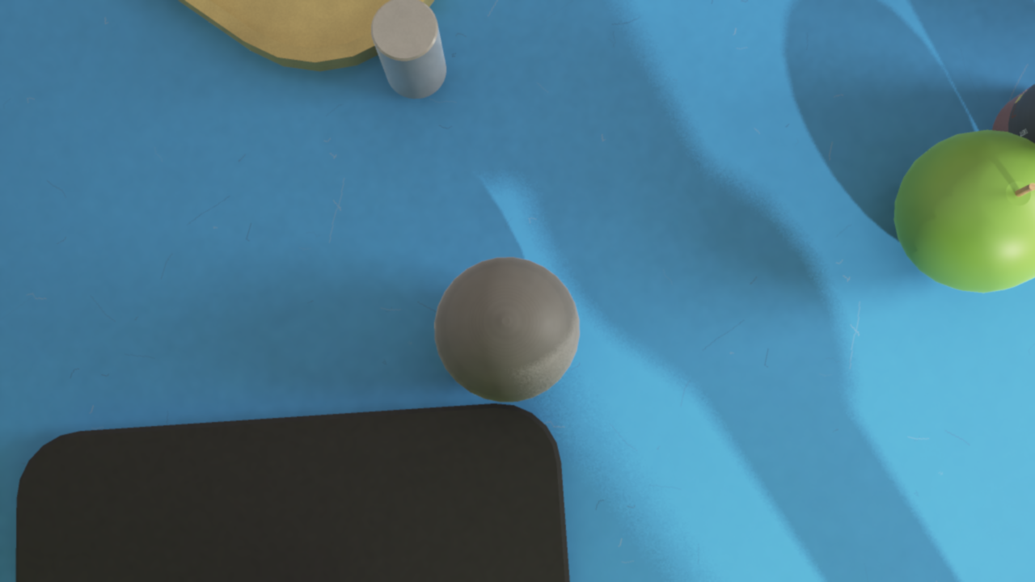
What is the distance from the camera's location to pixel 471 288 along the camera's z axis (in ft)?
1.183

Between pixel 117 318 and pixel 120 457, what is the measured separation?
5.9 cm

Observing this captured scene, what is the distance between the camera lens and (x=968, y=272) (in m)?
0.369

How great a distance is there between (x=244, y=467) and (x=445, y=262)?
117 mm

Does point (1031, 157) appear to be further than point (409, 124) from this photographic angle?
No

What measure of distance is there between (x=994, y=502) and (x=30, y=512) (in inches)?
15.35

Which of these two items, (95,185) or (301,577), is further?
(95,185)

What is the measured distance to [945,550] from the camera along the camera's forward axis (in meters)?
0.394

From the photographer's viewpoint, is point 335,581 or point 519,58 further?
point 519,58

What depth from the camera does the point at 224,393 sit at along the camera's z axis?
0.405m

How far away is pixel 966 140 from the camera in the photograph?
37.2cm

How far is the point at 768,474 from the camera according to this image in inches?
15.72

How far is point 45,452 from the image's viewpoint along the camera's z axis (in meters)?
0.392

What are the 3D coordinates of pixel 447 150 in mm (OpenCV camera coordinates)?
(-30, -61, 420)

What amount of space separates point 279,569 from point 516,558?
9.4 cm

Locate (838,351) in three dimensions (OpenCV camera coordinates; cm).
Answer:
(13.5, 2.5, 40.7)

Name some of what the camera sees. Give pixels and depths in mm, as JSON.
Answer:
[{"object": "ball", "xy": [506, 329], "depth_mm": 352}]

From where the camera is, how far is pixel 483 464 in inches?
15.37
